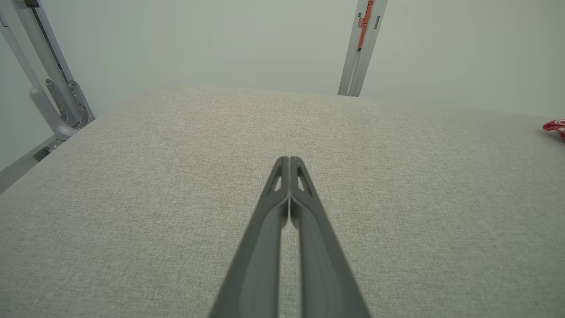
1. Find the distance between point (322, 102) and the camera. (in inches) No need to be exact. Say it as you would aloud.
Sixteen inches
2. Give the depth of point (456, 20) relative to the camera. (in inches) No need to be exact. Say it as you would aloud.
Twenty-four inches
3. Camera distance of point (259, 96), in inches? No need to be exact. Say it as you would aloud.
Seventeen inches
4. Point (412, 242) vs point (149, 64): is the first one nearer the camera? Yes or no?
Yes
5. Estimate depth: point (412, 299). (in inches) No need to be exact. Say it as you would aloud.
Six inches
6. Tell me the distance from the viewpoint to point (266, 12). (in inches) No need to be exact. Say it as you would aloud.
Twenty-five inches
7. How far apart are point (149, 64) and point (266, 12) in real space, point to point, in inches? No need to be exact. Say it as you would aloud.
Seventeen inches
